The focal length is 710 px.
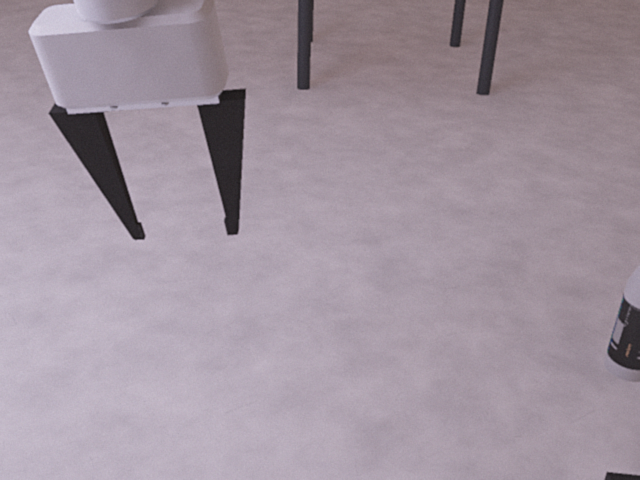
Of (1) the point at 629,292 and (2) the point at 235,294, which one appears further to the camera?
(2) the point at 235,294

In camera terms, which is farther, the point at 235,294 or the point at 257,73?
the point at 257,73

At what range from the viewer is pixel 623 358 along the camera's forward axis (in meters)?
0.710

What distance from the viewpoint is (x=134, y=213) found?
536 millimetres

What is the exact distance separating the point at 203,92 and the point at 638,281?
1.514 feet

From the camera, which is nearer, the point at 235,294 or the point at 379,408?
the point at 379,408

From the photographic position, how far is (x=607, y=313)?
0.820 m

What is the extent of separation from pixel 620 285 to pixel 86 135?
66.8 cm

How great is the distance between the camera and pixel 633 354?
70.2 cm

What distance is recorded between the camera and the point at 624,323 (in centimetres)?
69.8

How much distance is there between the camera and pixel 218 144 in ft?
1.590

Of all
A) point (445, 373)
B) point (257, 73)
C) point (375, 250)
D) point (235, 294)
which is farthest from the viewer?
point (257, 73)

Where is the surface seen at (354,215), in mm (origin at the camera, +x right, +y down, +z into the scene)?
(49, -35, 1010)

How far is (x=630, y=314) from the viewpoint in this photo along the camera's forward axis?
27.11 inches

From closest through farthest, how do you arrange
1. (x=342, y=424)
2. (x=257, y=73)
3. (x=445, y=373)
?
(x=342, y=424), (x=445, y=373), (x=257, y=73)

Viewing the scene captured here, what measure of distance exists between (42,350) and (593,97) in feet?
4.030

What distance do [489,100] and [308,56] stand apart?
15.11 inches

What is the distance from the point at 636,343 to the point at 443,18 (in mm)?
1594

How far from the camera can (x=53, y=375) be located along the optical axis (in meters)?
0.701

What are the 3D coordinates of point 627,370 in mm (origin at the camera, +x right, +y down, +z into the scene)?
(309, 131, 713)

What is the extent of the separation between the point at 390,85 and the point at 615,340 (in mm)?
937

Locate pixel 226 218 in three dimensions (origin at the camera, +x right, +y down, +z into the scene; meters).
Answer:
(-0.070, -0.016, 0.530)

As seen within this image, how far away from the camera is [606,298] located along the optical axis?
0.846 metres
